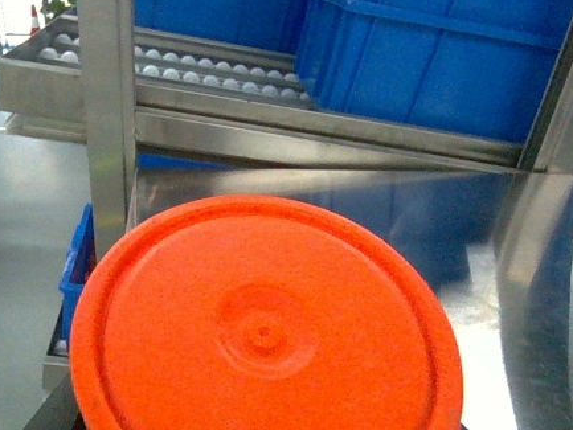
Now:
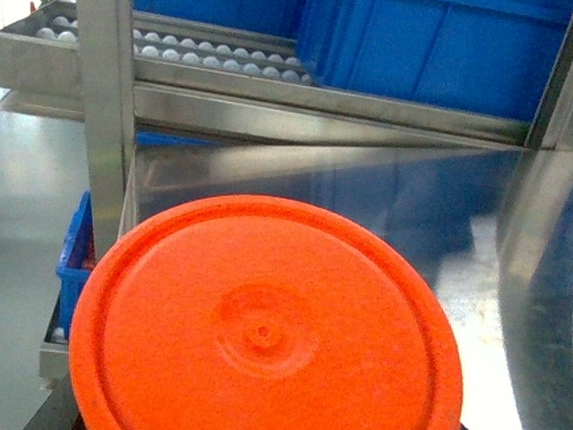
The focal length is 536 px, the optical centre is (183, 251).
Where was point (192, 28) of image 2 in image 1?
[192, 44]
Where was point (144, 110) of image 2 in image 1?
[145, 134]
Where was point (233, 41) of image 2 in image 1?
[232, 57]
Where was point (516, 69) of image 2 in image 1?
[510, 92]
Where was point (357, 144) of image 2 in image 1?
[354, 168]
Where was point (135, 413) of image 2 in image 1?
moved
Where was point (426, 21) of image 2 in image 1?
[421, 46]
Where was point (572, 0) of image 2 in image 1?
[563, 27]
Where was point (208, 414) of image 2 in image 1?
moved
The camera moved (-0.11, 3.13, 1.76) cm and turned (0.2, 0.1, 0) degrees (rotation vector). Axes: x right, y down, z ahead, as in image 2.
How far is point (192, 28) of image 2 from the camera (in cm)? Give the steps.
Same point in image 1: (192, 44)
Lens distortion: small
With the camera's turn undone = (192, 44) rotated by (-0.2, -0.1, 0) degrees = (191, 46)
Parallax in y = 46 - 28 = 18 px
Pixels from centre = 46 - 251 = -205 px
Depth = (focal length * move down - pixels from centre * move ahead) / parallax = (536 * 3.13 - (-205) * 1.76) / 18 = (1677.68 - (-360.8)) / 18 = 2038.48 / 18 = 113.2 cm
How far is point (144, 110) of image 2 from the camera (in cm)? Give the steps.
Same point in image 1: (145, 134)
Lens distortion: small
With the camera's turn undone = (145, 134) rotated by (-0.2, -0.1, 0) degrees = (144, 136)
Parallax in y = 136 - 110 = 26 px
Pixels from centre = 136 - 251 = -115 px
Depth = (focal length * move down - pixels from centre * move ahead) / parallax = (536 * 3.13 - (-115) * 1.76) / 26 = (1677.68 - (-202.4)) / 26 = 1880.08 / 26 = 72.3 cm
